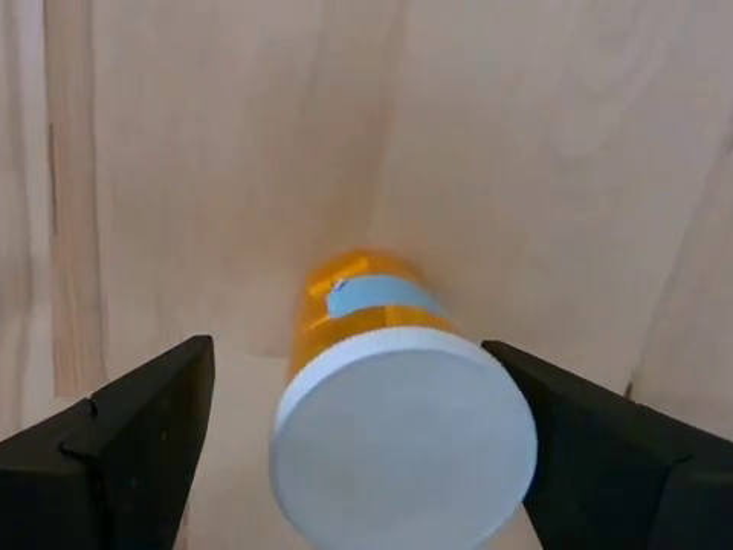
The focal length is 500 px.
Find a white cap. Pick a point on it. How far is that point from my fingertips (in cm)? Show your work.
Where the fingertips would meet: at (354, 366), depth ≈ 11.0 cm
White cap: at (405, 433), depth ≈ 7.3 cm
Forward = object depth − fingertip depth = 7.3 − 11.0 = -3.7 cm
Right of the fingertips ≈ 0.4 cm
Down from the fingertips ≈ 0.4 cm
Total distance = √(forward² + right² + down²) = √((-3.7)² + 0.4² + 0.4²) = 3.7 cm
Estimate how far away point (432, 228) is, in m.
0.14
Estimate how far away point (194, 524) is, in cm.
17.3
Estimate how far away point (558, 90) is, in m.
0.13
